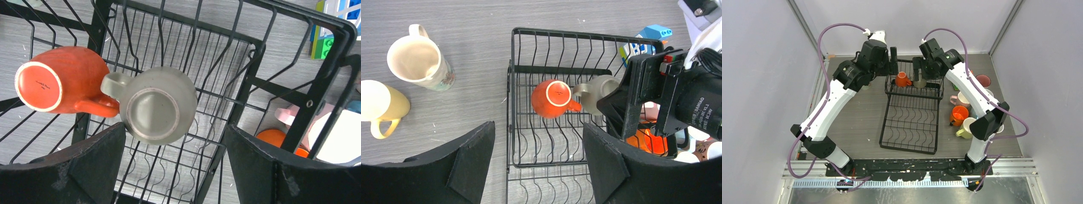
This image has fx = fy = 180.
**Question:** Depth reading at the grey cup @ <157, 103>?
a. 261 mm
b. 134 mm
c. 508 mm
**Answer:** b.

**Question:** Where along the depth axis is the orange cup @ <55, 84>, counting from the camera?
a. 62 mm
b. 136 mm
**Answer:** b.

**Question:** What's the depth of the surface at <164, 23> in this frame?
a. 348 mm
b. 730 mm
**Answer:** a.

